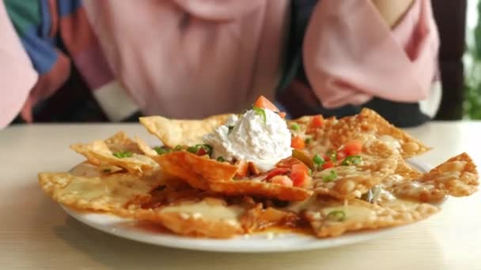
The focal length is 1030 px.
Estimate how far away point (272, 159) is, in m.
0.75
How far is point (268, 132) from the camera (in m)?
0.76
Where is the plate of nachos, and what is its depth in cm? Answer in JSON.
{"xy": [257, 181], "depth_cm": 66.9}
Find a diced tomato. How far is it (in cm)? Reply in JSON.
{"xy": [268, 106], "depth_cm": 79.2}
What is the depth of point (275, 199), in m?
0.69
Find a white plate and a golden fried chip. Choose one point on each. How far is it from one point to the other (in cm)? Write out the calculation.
White plate: pixel (225, 245), depth: about 62.9 cm
Golden fried chip: pixel (222, 178), depth: about 67.0 cm
Gap in the image plane: about 4.0 cm
Depth gap = 67.0 - 62.9 = 4.1 cm
Distance = sqrt(gap in the image plane^2 + depth gap^2) = sqrt(4.0^2 + 4.1^2) = 5.7 cm
